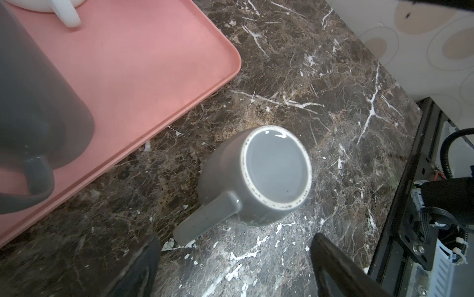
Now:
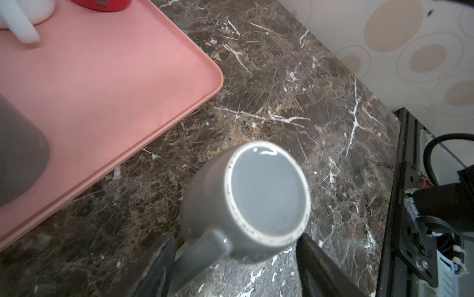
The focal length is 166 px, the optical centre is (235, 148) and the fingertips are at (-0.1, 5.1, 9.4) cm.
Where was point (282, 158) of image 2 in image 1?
[290, 141]
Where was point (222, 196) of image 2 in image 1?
[237, 166]
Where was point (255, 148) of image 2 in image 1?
[267, 131]
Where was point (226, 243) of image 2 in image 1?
[238, 203]
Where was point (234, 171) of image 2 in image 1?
[249, 148]
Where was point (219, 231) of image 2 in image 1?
[233, 193]
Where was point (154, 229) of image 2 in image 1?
[178, 194]
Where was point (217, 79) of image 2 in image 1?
[235, 62]
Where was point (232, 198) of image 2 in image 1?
[245, 168]
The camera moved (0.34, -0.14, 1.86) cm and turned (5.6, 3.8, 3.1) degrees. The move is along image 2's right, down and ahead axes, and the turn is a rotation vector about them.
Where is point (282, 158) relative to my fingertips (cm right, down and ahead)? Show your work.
Same point in image 1: (290, 141)
Lens distortion: small
Corrected for the turn = (290, 141) rotated by (-5.6, -3.8, -3.1) degrees = (278, 155)
Parallax in x = 278 - 282 = -4 px, too small to triangulate
Estimated depth: about 9.8 cm
Right of the camera = (x - centre x) * depth / focal length = (282 - 235) * 9.8 / 166 = 2.8 cm
Down from the camera = (y - centre y) * depth / focal length = (158 - 148) * 9.8 / 166 = 0.6 cm
From the fingertips = (right, down, depth) - fingertips = (2.8, 0.6, 9.8) - (-0.1, 5.1, 9.4) = (2.9, -4.5, 0.4) cm
Between the fingers? no
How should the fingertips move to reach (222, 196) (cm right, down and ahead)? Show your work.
Same point in image 1: (237, 166)
Lens distortion: small, but non-square pixels can throw off triangulation
Estimated depth: about 7.8 cm
Right of the camera = (x - centre x) * depth / focal length = (222 - 235) * 7.8 / 166 = -0.6 cm
Down from the camera = (y - centre y) * depth / focal length = (196 - 148) * 7.8 / 166 = 2.3 cm
From the fingertips = (right, down, depth) - fingertips = (-0.6, 2.3, 7.8) - (-0.1, 5.1, 9.4) = (-0.5, -2.8, -1.6) cm
Between the fingers? no
